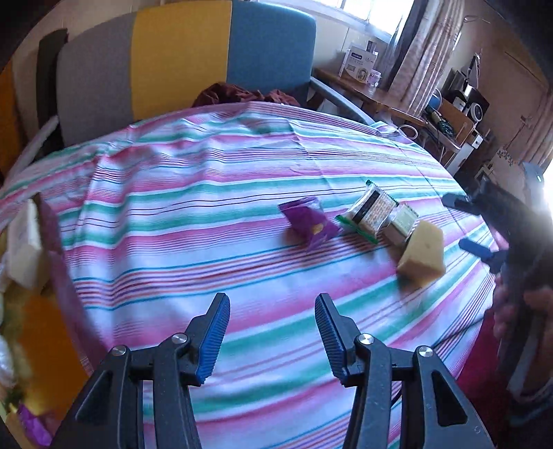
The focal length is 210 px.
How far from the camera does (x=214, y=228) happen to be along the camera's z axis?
21.7 centimetres

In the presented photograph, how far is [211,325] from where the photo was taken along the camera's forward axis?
8.2 cm

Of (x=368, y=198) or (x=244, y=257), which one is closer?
(x=244, y=257)

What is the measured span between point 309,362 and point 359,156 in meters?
0.372

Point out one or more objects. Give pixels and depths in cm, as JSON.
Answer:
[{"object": "purple packet", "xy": [308, 222], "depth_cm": 21.6}]

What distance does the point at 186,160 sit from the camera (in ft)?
0.884

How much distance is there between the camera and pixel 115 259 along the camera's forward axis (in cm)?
17.5

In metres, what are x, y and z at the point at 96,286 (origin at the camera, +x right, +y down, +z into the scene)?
(-0.174, 0.045, 0.154)

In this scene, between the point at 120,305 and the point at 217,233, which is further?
the point at 217,233

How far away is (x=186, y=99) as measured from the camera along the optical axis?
634 mm

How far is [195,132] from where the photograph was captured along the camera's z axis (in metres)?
0.304

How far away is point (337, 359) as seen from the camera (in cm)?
7.0

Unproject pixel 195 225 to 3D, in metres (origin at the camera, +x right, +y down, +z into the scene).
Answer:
(-0.080, -0.016, 0.212)

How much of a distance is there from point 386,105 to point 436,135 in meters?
0.872

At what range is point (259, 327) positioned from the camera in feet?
0.559

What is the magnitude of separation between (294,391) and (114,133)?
53.7 cm

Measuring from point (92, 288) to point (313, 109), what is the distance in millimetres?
1349
